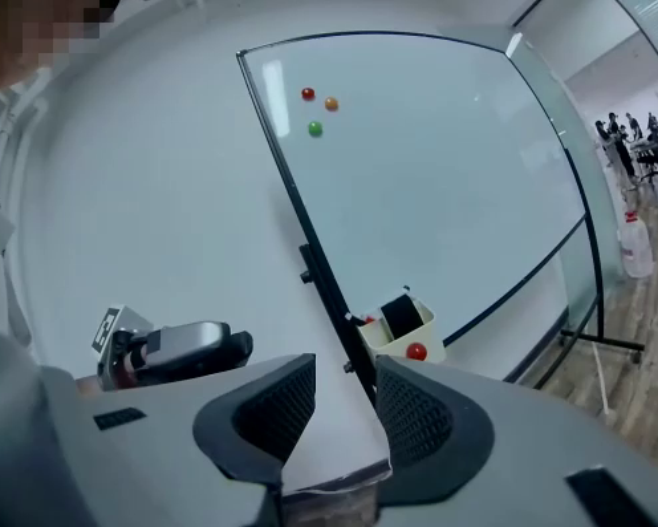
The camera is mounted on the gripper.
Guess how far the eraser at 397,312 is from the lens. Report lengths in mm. 303 millimeters.
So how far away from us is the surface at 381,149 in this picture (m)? 0.386 meters.
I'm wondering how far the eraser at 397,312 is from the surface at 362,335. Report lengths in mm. 67 millimeters.
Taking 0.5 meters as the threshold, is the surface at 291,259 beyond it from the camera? Yes.
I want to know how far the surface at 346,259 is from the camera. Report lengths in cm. 37.9 centimeters.
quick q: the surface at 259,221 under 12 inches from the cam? No.
